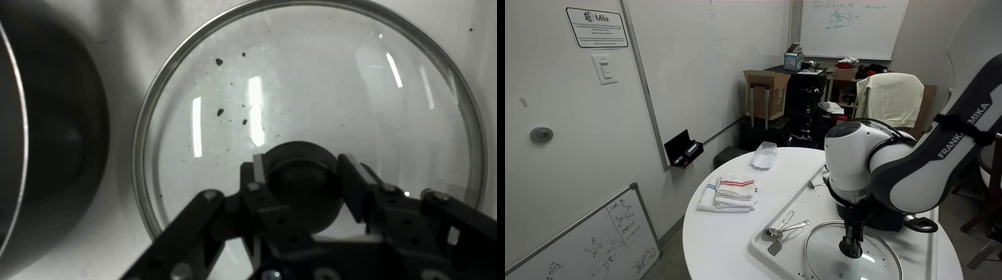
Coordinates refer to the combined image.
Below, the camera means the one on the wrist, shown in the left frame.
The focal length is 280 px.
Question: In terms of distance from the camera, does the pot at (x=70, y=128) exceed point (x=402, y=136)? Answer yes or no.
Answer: no

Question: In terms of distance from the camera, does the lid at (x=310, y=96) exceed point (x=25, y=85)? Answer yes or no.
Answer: yes

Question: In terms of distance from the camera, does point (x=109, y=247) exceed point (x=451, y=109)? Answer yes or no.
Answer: yes

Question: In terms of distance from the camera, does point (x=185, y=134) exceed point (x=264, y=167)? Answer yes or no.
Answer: yes

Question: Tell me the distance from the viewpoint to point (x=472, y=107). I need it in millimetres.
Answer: 199 mm

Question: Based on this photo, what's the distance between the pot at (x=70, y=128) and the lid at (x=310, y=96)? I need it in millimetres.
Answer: 171 mm

